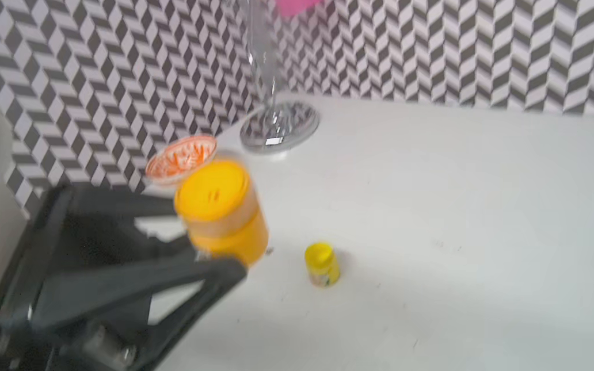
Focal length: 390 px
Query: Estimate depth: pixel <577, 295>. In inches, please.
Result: 13.2 in
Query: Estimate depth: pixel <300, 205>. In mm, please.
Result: 520 mm
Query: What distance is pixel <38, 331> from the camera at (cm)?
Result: 14.7 cm
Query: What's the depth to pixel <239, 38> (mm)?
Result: 832 mm
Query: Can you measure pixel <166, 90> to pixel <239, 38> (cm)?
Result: 21.2 cm
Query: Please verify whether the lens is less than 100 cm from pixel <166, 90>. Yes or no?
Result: Yes
